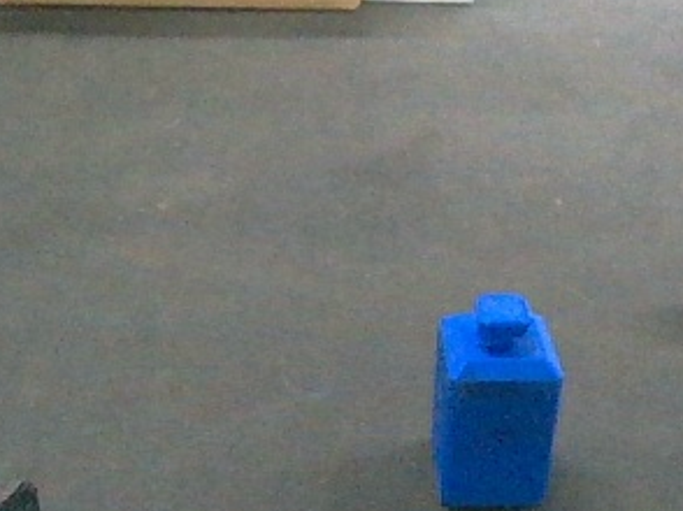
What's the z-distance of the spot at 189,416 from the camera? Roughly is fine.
~46 centimeters

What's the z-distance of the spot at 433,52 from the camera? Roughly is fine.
~102 centimeters

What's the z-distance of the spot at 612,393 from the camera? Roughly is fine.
~47 centimeters

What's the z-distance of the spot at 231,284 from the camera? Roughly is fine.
~58 centimeters

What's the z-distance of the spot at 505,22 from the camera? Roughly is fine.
~112 centimeters

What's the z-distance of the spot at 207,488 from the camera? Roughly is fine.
~42 centimeters

